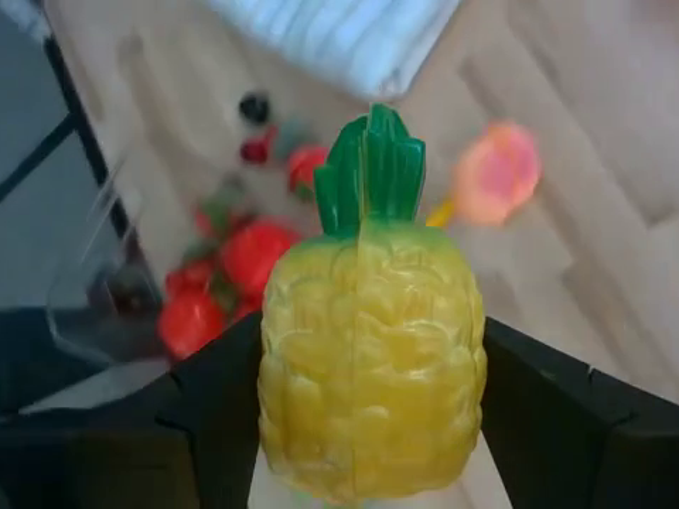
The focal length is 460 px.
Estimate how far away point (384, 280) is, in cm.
8.5
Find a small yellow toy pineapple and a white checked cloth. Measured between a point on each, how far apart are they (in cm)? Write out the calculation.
Small yellow toy pineapple: at (374, 365), depth ≈ 8.2 cm
White checked cloth: at (361, 41), depth ≈ 30.8 cm
Difference across the image ≈ 16.2 cm
Depth difference = 30.8 − 8.2 = 22.6 cm
Total distance = √(difference across the image² + depth difference²) = √(16.2² + 22.6²) = 27.8 cm
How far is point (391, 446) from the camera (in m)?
0.082
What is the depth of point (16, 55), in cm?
53.4
